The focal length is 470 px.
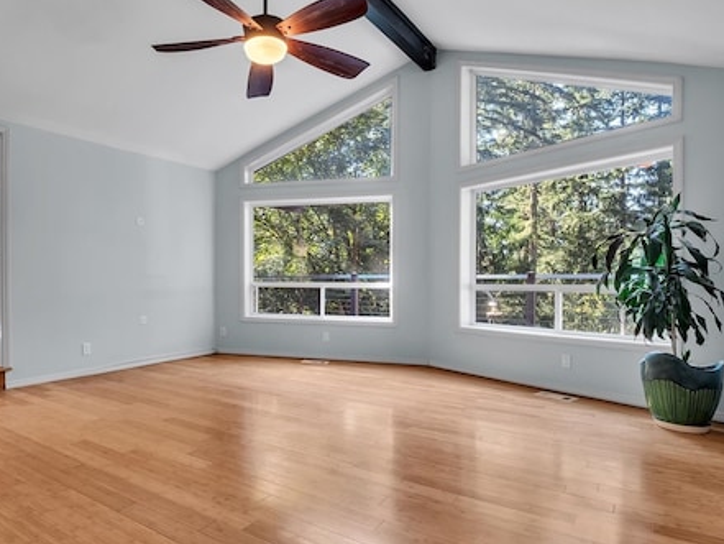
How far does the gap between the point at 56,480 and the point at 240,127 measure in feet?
14.3

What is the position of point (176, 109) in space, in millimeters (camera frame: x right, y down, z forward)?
(-1980, -1716, 4786)

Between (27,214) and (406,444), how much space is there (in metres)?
4.06

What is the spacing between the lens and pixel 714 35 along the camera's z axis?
3.29m

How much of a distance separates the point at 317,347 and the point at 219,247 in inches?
77.6

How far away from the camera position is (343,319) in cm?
583

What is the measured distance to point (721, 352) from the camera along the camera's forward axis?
144 inches

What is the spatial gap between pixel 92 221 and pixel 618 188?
5.11m

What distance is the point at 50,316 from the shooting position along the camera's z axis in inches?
171

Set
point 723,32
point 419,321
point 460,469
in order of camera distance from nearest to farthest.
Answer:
point 460,469 → point 723,32 → point 419,321

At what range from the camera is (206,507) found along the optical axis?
205 cm

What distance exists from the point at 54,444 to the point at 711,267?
15.3 feet

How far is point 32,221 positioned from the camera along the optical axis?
4.20 metres

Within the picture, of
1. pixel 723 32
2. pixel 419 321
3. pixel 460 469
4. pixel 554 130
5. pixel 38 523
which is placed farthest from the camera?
pixel 419 321

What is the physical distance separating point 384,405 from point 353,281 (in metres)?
2.27

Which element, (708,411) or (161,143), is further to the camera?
(161,143)

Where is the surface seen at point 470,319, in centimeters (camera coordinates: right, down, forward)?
(115, 53, 530)

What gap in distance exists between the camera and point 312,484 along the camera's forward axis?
2.34 meters

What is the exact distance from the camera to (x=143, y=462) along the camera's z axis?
2509mm

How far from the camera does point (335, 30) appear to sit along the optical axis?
14.7 ft

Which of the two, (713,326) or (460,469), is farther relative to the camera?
(713,326)

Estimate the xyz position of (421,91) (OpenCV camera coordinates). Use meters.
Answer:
(0.64, -2.06, 5.56)

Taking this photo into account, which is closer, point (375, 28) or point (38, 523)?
point (38, 523)
